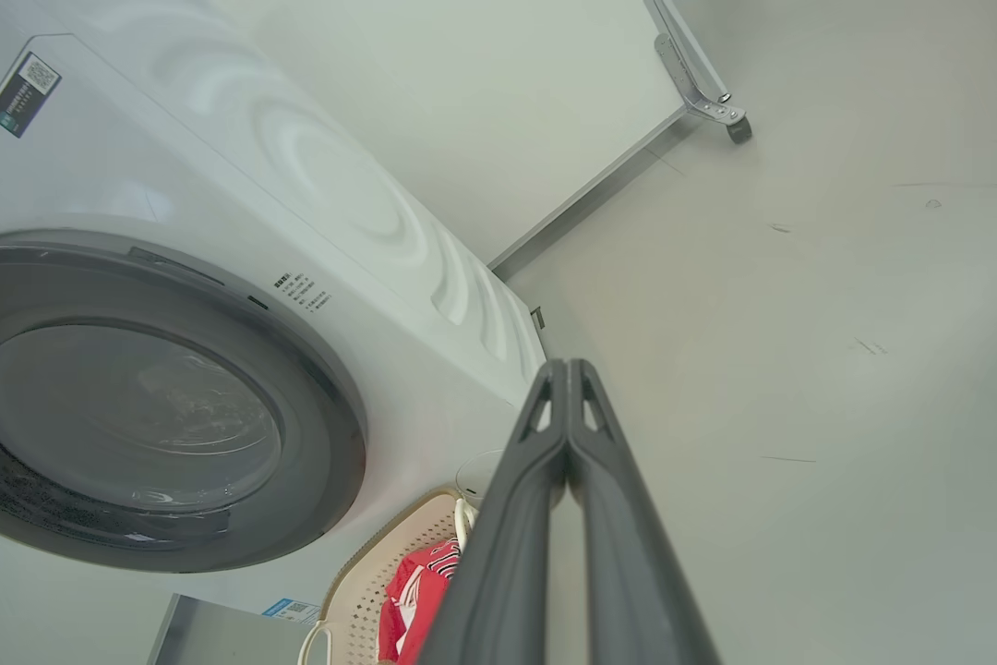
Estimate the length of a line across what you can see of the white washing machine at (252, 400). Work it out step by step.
True span ≈ 85.4 cm
Opposite edges: (252, 46), (252, 610)
Span in pixels = 610 - 46 = 564 px
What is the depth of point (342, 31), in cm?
78.0
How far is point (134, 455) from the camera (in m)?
0.58
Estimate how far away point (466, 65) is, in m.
0.85
